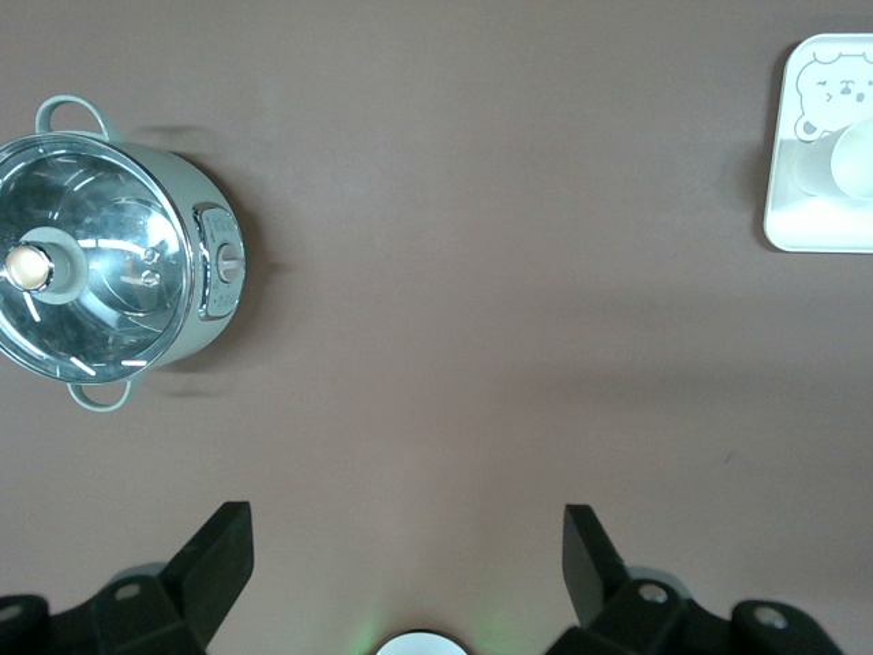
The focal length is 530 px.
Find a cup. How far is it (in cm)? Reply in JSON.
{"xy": [832, 167], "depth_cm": 49.3}
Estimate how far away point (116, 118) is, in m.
0.610
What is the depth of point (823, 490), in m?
0.641
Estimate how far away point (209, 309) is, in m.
0.540
